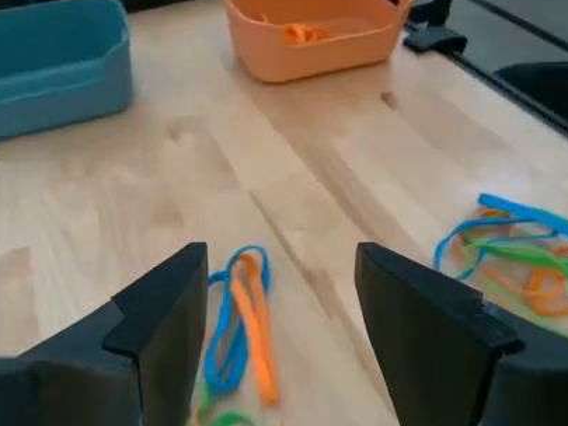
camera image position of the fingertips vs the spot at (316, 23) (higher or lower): lower
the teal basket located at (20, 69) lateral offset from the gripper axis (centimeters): 20.5 left
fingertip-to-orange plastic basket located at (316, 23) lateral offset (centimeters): 6.0 right
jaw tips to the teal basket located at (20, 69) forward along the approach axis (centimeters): 30.6
